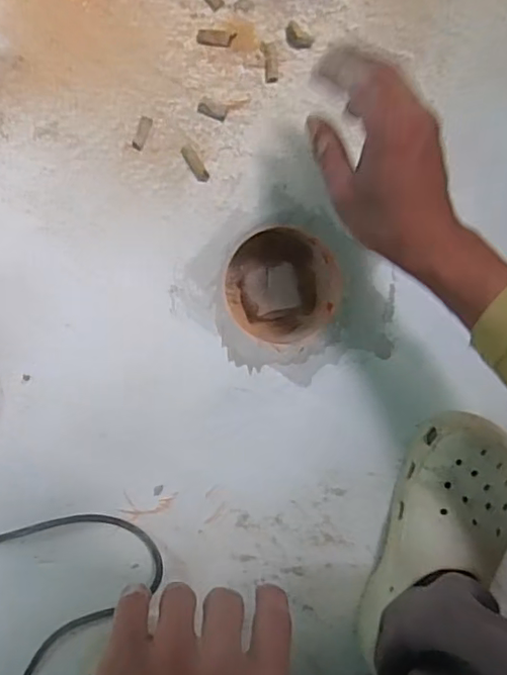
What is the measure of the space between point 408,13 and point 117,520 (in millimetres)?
506

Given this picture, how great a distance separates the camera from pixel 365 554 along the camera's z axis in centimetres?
54.8

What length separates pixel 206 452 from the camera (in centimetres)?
52.5

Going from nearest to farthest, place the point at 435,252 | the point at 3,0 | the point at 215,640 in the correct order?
1. the point at 215,640
2. the point at 435,252
3. the point at 3,0

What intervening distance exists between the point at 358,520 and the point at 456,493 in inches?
3.65

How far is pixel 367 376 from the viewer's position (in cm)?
53.9

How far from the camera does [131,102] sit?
0.493 m

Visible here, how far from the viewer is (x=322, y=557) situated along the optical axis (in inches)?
21.47

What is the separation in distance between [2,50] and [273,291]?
304mm

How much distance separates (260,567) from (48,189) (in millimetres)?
391

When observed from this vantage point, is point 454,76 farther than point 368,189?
Yes

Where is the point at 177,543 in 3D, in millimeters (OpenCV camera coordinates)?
(-70, 192, 521)

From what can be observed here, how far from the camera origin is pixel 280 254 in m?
0.586

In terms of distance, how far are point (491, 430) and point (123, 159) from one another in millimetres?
389

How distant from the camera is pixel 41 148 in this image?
48.6cm

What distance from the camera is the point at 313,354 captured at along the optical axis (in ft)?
1.747

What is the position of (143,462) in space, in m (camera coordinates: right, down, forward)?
(-0.101, 0.115, 0.517)

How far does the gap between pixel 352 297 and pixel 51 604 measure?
1.311ft

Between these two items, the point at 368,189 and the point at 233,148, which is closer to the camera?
the point at 368,189

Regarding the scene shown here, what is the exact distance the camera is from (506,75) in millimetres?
546

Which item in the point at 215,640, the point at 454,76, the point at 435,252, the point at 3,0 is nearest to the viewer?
the point at 215,640

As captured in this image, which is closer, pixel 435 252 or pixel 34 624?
pixel 435 252

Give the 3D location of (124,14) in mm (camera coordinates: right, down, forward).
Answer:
(-105, -261, 488)
